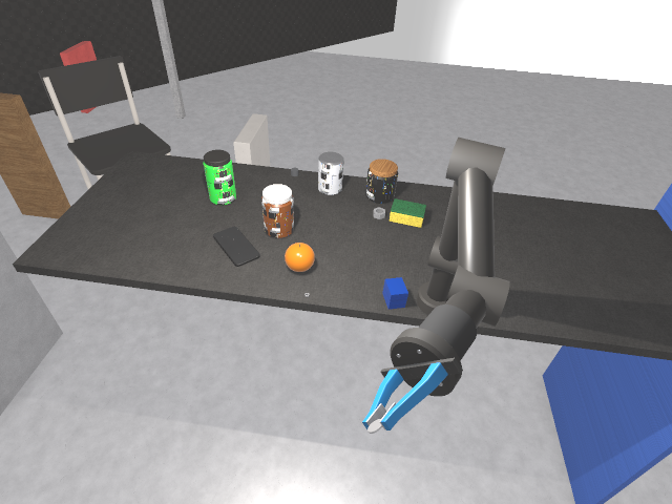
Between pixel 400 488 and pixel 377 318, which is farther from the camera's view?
pixel 400 488

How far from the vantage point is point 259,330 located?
2.063 metres

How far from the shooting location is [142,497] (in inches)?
59.13

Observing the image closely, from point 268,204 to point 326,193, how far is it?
0.268 metres

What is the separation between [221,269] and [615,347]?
907 mm

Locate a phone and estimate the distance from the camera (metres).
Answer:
(236, 246), 1.085 metres

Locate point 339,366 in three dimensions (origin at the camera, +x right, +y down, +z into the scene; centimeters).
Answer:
(1.7, 52.1, 193.2)

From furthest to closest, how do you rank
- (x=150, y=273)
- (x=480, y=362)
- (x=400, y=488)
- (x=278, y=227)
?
(x=480, y=362), (x=400, y=488), (x=278, y=227), (x=150, y=273)

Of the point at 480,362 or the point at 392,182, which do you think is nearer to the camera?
the point at 392,182

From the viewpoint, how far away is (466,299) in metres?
0.550

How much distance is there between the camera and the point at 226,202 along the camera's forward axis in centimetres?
121.5

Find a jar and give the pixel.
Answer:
[277, 210]

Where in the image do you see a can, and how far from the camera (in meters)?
(330, 173), 1.233 meters

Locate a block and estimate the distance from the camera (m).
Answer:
[395, 293], 0.935 m

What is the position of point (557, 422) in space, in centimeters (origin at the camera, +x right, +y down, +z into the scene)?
(91.3, 70.4, 176.0)

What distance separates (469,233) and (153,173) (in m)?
1.075

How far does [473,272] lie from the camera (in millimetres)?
581

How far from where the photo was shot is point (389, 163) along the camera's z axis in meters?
1.238

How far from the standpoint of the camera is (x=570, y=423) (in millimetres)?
1653

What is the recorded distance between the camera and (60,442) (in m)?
1.628

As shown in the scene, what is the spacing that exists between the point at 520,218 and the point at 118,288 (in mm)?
1959
